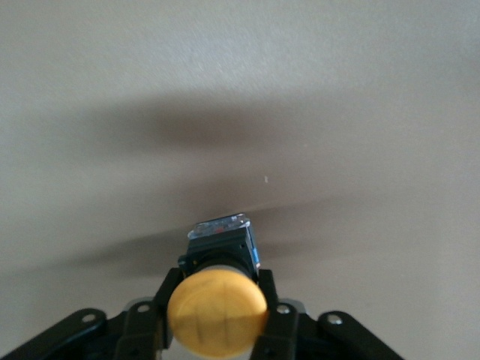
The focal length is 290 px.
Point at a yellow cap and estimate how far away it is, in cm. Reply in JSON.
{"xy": [217, 307], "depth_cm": 10.9}
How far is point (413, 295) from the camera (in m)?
0.209
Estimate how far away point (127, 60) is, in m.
0.154
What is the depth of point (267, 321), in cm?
10.9
